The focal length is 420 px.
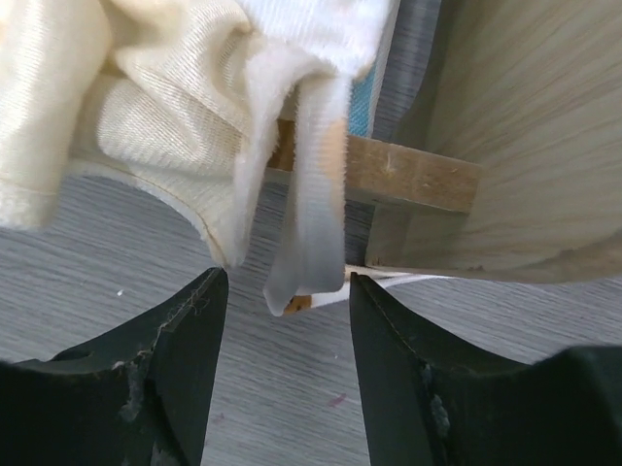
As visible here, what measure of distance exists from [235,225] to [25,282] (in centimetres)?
16.4

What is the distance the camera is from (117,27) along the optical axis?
9.1cm

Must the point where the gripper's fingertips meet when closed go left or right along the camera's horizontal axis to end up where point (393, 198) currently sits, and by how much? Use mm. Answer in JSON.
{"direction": "right", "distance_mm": 29}

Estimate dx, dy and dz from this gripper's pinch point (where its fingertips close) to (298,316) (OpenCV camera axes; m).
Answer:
(0.002, 0.026, 0.070)

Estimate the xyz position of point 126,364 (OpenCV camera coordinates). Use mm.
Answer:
(-29, 21, 65)

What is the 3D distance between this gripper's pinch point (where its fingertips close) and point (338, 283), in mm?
43

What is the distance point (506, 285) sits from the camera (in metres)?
0.23

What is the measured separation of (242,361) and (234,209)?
0.430 feet

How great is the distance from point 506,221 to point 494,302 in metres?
0.15

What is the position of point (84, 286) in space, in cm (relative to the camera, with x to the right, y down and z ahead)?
(-11.8, 2.8, 21.3)

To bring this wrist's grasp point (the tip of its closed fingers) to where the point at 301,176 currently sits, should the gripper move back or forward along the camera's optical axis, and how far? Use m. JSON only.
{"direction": "back", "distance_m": 0.054}

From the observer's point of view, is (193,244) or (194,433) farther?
(193,244)

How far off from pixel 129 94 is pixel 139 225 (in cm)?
13.5

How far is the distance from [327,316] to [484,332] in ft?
0.28

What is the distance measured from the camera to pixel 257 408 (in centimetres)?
21.4

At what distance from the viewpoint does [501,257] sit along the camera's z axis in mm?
87

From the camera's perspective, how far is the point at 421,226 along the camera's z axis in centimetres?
13.9

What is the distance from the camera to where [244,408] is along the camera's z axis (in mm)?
214

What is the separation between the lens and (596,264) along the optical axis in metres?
0.07

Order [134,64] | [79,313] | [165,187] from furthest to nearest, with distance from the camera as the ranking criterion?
[79,313], [165,187], [134,64]

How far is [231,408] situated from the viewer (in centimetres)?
21.3

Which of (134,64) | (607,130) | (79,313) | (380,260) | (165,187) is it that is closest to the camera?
(607,130)

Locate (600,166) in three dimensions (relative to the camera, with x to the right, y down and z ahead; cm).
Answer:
(4.4, -1.0, 6.6)

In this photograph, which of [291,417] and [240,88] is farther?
[291,417]

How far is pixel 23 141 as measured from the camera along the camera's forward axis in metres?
0.08

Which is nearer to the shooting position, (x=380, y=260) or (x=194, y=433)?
(x=194, y=433)

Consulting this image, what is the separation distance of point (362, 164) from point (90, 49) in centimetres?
6.4
